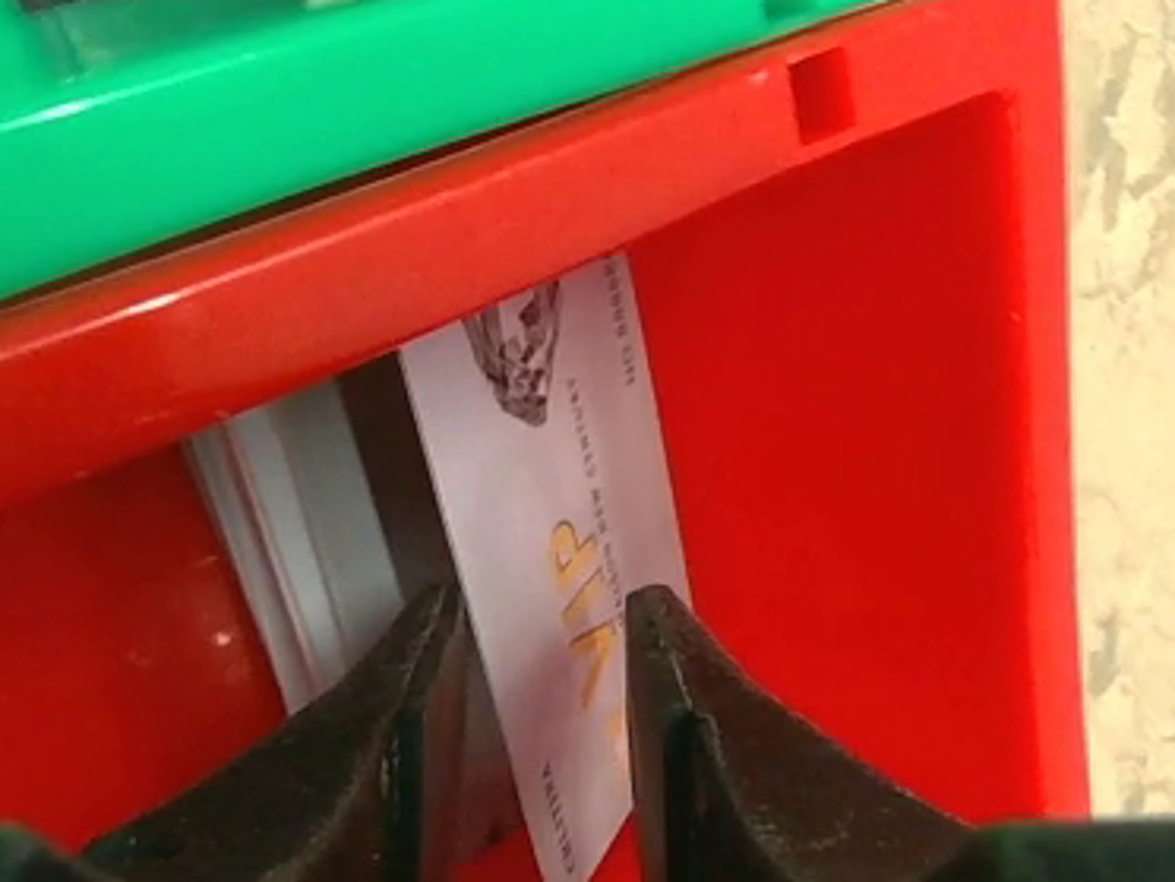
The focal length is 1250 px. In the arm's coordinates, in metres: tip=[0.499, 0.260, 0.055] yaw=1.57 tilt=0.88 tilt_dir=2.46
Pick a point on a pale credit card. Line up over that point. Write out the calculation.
Pale credit card: pixel (538, 418)
Going straight down, the gripper lands at: (532, 601)
Gap right in the picture ≈ 0.004 m
Gap up in the picture ≈ 0.022 m
Picture right, in the arm's axes = (cos(yaw), sin(yaw)) = (cos(1.57), sin(1.57)) = (0.001, 1.000)
Picture up, in the arm's axes = (-sin(yaw), cos(yaw)) = (-1.000, 0.001)
Move = gap right × picture right + gap up × picture up = 0.004 × (0.001, 1.000) + 0.022 × (-1.000, 0.001) = (-0.022, 0.004) m
Goal = tip + move = (0.499, 0.260) + (-0.022, 0.004) = (0.477, 0.264) m
Length of the move = √((-0.022)² + 0.004²) = 0.022 m
Lined up before moving (within 0.02 m)? 0.022 ≥ 0.02, so no
